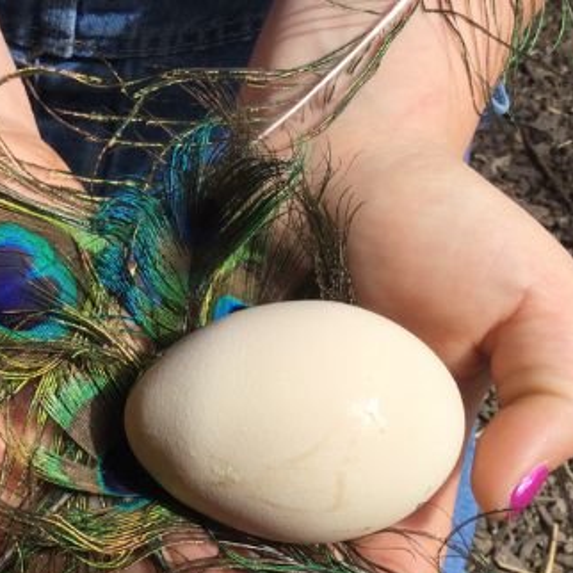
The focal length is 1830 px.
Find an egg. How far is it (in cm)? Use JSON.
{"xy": [299, 422], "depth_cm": 36.2}
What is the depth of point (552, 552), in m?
0.52
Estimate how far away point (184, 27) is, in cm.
47.2
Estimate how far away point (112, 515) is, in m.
0.39
